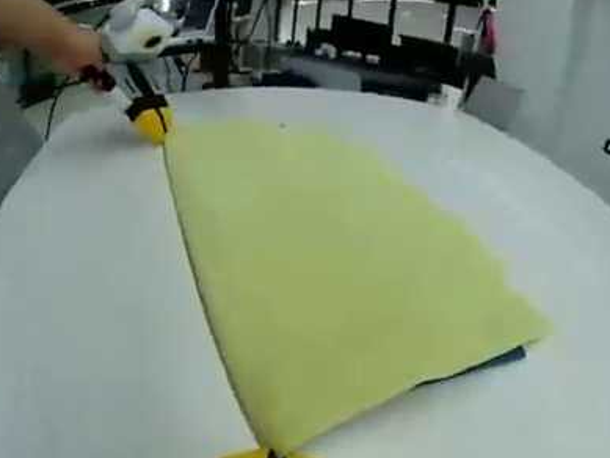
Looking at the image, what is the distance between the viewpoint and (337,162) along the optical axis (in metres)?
0.354

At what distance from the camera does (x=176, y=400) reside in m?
0.118

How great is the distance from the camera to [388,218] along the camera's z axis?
0.261m

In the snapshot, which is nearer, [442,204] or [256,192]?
[256,192]

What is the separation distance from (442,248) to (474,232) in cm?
6.7

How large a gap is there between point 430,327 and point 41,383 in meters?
0.204

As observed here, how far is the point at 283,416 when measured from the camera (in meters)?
0.118

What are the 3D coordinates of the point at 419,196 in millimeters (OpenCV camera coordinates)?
(112, -35, 314)

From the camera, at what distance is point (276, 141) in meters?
0.387

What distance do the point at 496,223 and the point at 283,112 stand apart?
0.380 metres

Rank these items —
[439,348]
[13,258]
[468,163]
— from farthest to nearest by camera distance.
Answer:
1. [468,163]
2. [13,258]
3. [439,348]

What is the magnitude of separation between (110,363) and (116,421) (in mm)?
32

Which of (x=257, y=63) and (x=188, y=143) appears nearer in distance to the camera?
(x=188, y=143)

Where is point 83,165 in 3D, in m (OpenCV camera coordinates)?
(-0.250, -0.088, 0.322)

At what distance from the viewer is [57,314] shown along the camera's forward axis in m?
0.146

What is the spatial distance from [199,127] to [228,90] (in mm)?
351

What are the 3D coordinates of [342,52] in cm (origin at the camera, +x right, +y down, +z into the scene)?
(36.1, -159.2, 265.9)

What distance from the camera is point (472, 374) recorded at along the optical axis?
150 mm

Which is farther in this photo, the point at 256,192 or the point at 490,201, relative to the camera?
the point at 490,201

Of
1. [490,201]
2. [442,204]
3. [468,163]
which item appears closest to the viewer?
[442,204]

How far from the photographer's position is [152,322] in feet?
0.500

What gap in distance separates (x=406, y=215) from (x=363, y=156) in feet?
0.454

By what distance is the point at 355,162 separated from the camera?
0.363 meters
